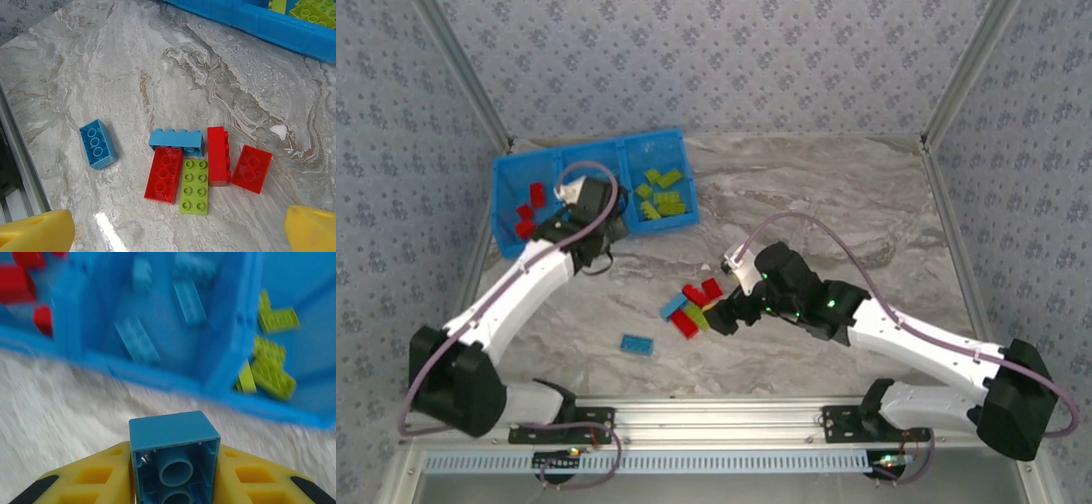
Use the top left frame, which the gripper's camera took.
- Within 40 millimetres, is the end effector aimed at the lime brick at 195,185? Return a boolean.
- False
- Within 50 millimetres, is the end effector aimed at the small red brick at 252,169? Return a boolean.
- False
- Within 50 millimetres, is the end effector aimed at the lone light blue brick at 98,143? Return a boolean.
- False
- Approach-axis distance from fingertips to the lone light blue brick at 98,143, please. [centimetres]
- 19.0 centimetres
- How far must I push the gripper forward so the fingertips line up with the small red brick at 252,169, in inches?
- 5.2 inches
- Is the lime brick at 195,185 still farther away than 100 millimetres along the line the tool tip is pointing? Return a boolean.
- True
